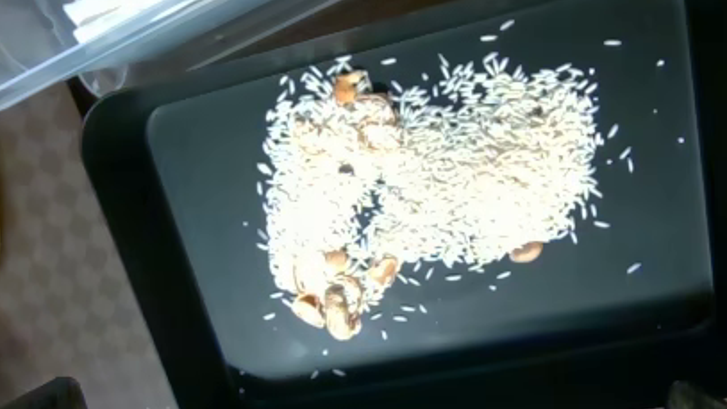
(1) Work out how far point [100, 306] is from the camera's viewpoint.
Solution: Estimated at 12.2 inches.
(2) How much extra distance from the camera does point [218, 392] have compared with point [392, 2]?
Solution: I'd say 2.0 inches.
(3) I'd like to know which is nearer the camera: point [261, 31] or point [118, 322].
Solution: Point [261, 31] is nearer the lens.
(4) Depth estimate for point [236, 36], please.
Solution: That's 10.5 inches.
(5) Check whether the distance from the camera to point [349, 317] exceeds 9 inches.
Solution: Yep.
